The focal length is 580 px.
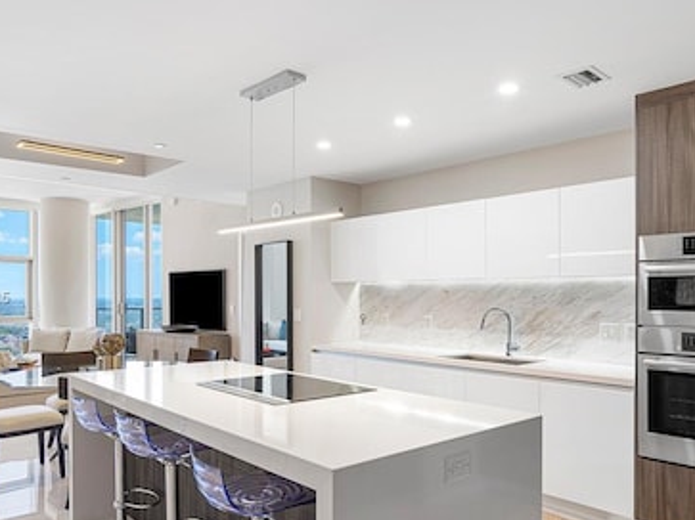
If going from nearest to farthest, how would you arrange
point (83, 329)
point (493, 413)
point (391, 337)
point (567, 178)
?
point (493, 413)
point (567, 178)
point (391, 337)
point (83, 329)

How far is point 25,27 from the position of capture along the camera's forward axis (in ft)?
8.60

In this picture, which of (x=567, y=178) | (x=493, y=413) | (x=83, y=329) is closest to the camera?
(x=493, y=413)

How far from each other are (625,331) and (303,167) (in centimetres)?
291

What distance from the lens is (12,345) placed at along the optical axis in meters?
9.19

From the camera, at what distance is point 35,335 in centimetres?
856

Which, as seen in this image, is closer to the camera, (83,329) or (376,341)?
(376,341)

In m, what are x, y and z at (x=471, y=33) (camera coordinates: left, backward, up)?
(-0.55, -2.58, 0.98)

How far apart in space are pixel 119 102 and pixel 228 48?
1.11m

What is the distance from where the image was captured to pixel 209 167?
17.1 ft

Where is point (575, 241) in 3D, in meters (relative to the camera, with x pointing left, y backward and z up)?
(-1.48, -3.71, 0.11)

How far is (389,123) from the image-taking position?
3880 millimetres

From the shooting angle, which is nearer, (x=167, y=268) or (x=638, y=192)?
(x=638, y=192)

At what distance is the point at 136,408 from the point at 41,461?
8.50ft

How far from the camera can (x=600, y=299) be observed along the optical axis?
400 cm

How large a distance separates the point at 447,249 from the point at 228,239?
4.48 m

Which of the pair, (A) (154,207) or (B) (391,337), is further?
(A) (154,207)

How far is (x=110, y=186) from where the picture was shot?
19.9ft

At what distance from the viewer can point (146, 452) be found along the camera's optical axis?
263 centimetres

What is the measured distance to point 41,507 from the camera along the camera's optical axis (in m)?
3.80

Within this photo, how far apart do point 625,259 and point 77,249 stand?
8537 millimetres

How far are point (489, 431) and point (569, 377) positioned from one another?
1676 mm

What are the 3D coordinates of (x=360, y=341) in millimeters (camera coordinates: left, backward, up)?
(-142, -5778, -824)
